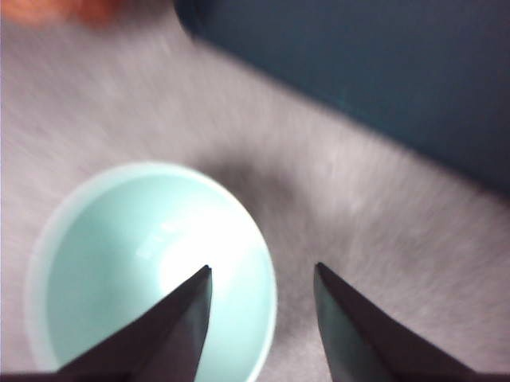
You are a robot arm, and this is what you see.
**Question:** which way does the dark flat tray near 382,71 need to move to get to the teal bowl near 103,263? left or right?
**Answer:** left

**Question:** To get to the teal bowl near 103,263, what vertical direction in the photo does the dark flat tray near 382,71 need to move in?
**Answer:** down

